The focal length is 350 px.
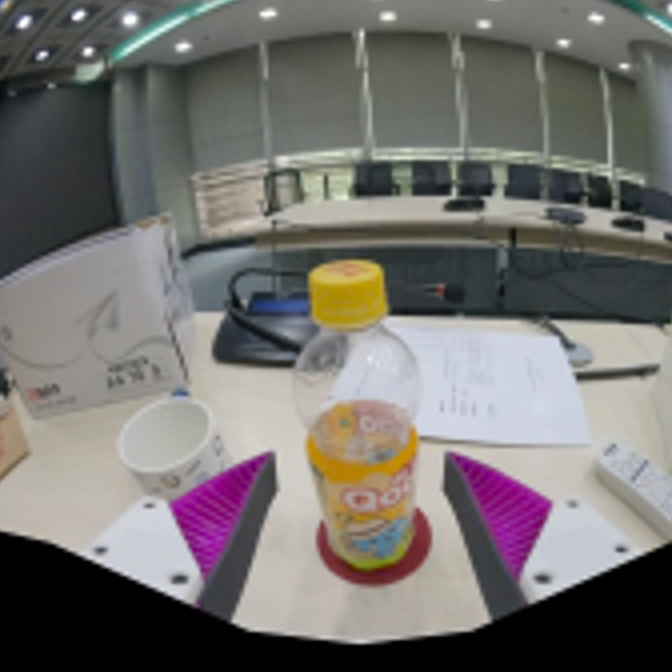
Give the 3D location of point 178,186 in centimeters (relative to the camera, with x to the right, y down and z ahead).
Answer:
(-225.4, -207.3, 422.5)

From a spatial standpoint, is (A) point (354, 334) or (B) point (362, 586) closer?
(A) point (354, 334)

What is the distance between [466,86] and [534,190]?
5.980ft

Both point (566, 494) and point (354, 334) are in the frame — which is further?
point (566, 494)

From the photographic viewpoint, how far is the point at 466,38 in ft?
11.022

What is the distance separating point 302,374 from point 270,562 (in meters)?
0.181

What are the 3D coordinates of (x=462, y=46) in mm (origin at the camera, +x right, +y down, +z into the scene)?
(1726, -4186, 3442)

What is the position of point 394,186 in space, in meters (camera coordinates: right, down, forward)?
(0.754, -2.006, 4.335)

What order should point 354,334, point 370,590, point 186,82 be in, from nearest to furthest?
point 354,334 → point 370,590 → point 186,82

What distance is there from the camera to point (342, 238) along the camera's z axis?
5.116 feet

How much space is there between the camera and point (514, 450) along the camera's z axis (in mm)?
297

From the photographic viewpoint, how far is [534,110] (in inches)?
148.59

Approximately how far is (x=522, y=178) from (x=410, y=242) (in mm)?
3506

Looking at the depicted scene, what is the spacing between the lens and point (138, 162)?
11.670ft

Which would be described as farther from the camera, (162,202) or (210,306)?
(162,202)

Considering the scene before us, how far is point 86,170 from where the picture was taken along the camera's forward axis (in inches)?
113.45

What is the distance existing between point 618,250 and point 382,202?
4.590 ft

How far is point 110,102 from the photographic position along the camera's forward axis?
280.0cm

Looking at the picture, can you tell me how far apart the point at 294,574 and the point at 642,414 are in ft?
1.350

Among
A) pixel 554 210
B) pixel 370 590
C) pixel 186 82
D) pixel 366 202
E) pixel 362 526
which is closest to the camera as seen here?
pixel 362 526

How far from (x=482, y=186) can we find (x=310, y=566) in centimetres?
501.9

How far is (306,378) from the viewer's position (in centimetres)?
15.2

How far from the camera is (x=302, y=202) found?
15.199 ft
